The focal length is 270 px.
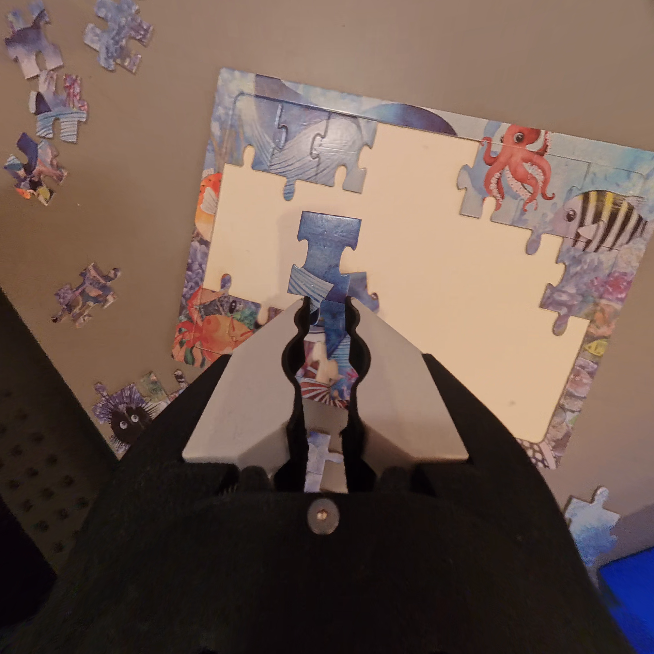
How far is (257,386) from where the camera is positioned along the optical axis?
81 millimetres

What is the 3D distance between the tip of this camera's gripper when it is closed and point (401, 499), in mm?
112

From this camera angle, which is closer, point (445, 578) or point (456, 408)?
point (445, 578)

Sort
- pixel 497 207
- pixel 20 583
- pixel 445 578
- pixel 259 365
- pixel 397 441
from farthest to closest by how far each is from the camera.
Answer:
pixel 20 583, pixel 497 207, pixel 259 365, pixel 397 441, pixel 445 578

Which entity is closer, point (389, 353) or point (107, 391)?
point (389, 353)

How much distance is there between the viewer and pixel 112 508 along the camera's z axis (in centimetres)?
5.4

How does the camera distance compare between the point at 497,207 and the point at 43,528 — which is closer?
the point at 497,207

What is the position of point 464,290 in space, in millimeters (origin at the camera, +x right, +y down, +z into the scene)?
(96, -26, 192)

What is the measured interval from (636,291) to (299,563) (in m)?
0.255

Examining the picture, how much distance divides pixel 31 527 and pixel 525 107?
49.1 cm

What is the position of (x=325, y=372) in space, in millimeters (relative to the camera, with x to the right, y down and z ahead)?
(-1, 35, 210)

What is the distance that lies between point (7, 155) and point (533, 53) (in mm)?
387

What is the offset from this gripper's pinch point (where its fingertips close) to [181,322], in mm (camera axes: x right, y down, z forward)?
(-116, 11, 65)

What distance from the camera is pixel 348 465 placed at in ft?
0.708

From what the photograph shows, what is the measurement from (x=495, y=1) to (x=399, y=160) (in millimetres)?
106

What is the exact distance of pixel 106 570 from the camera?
0.045 metres

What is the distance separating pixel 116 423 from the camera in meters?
0.235

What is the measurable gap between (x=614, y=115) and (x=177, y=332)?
0.330m

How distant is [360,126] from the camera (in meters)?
0.187

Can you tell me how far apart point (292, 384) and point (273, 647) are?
0.182 ft

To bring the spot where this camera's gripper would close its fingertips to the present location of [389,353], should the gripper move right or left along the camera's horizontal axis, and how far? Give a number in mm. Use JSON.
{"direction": "right", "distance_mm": 21}

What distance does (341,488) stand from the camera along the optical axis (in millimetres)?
220

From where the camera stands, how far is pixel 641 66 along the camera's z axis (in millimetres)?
166

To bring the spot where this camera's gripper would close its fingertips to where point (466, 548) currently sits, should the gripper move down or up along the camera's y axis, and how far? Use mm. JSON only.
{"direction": "down", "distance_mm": 52}

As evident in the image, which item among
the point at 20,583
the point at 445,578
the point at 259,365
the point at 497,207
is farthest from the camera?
the point at 20,583

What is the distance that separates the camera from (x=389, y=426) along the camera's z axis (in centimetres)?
7.0

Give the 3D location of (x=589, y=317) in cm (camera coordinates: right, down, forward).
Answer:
(17.7, -0.6, 18.5)
